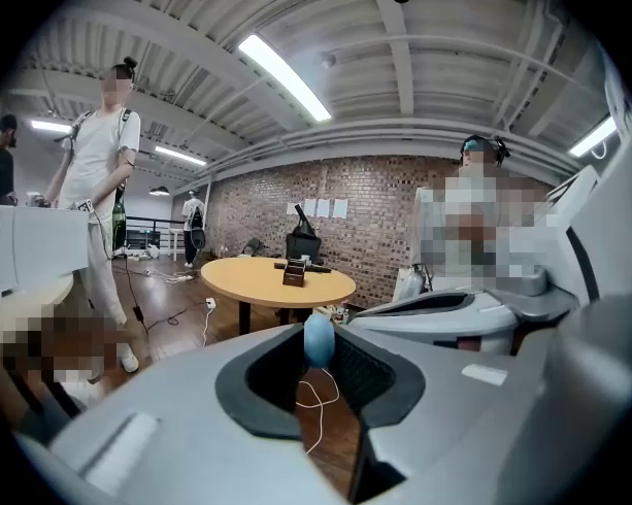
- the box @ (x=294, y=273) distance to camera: 82 centimeters
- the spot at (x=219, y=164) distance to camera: 342 centimeters
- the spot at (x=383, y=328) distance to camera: 8 centimeters
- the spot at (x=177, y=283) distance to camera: 205 centimeters
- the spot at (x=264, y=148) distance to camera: 264 centimeters
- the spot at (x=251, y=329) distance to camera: 149 centimeters
